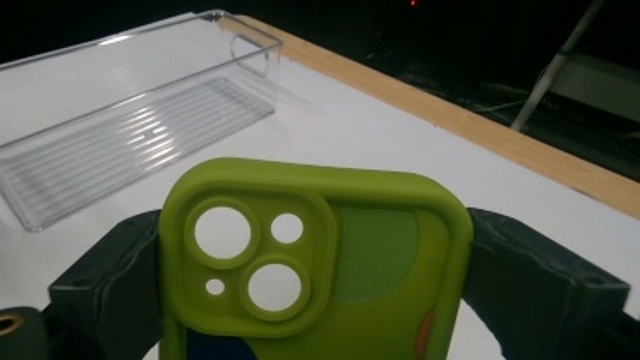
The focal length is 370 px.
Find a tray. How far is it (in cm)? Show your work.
Pixel: (136, 76)
Edges: (92, 41), (157, 170)
Apparent size = sqrt((157 - 92)**2 + (170 - 41)**2) = 144 px
Real size ~ 13.0 cm
Distance = focal length * real size / apparent size = 370 * 13.0 / 144 = 33.4 cm
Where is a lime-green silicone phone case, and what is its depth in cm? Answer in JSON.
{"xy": [356, 244], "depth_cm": 8.5}
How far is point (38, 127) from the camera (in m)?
0.32
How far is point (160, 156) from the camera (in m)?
0.32
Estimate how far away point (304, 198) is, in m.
0.08
